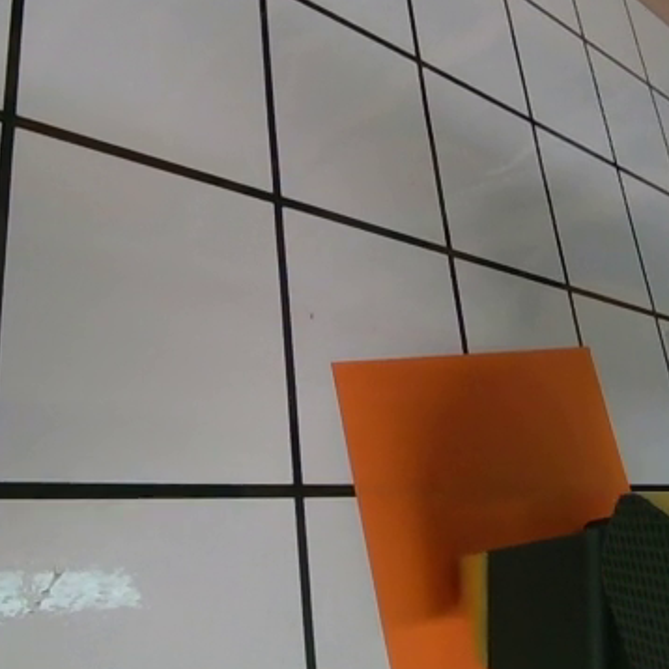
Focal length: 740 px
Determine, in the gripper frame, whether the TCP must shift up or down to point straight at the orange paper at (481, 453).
Down
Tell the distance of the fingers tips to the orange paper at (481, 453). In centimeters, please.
Roughly 22.6 cm
